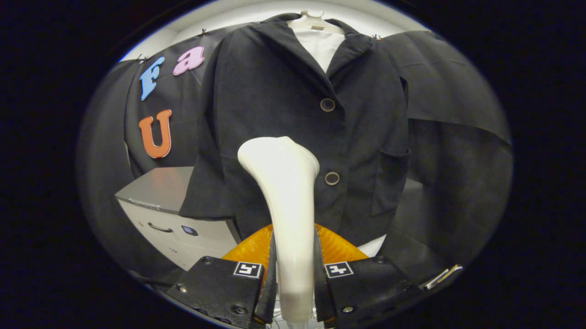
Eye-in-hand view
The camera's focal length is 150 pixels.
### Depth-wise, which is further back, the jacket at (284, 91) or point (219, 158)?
point (219, 158)

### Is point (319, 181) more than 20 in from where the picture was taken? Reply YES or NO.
NO

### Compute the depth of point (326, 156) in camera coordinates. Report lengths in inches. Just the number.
8.4

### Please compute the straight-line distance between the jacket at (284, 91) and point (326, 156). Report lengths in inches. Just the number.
5.0

